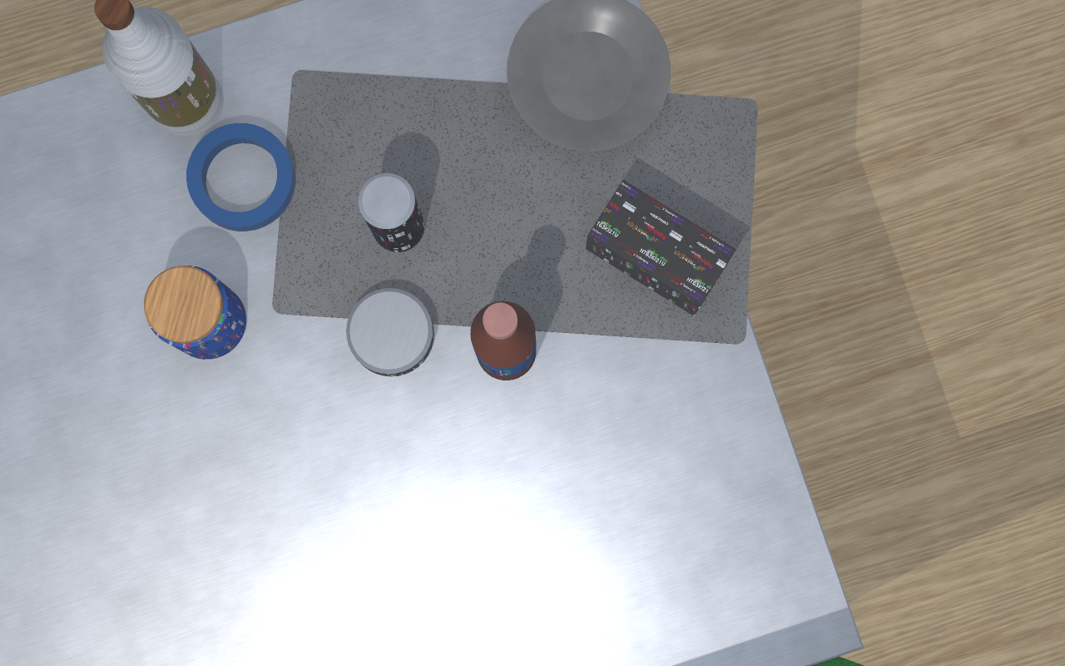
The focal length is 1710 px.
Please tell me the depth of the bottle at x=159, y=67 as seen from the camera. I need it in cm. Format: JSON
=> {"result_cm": 154}
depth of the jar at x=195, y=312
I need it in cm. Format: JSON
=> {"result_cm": 159}
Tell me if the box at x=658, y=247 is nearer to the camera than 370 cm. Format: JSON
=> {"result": true}
